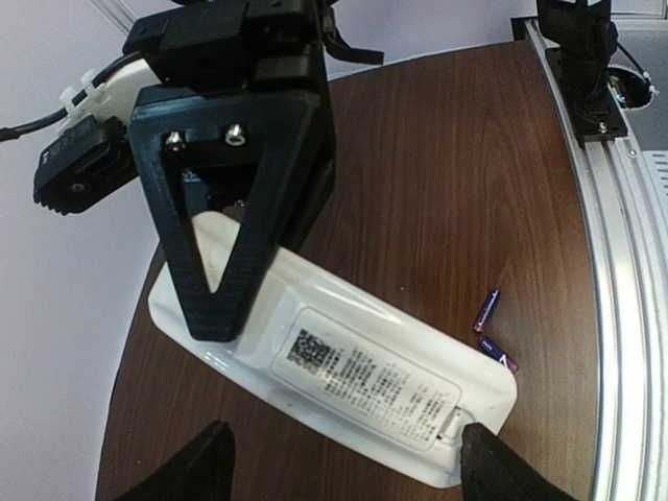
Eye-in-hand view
distance from camera to point <332, 287> ... 109 millimetres
point <303, 148> depth (from camera) ... 98 millimetres
nearer of point <216, 16> and point <78, 143> ... point <216, 16>
closest between point <289, 111> and point <136, 279> ... point <289, 111>
point <483, 313> camera depth ... 305 millimetres
dist point <216, 16> to point <78, 143> ... 85 millimetres
